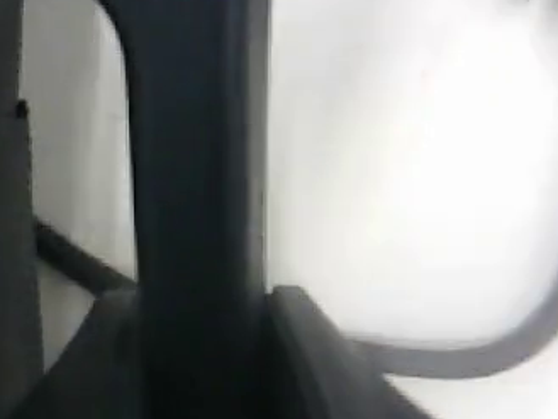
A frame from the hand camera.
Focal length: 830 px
Operator: Please tell me the depth of pixel (494, 89) as seen from the camera.
Robot: 193 mm.
Operator: What's the length of the vector from pixel (180, 5) to pixel (419, 160)?
Robot: 120 mm.
Operator: Estimate the camera's range to pixel (533, 46).
Robot: 190 mm.
Operator: Is the camera more than 400 mm away from pixel (319, 139)? True or false?
Robot: False.
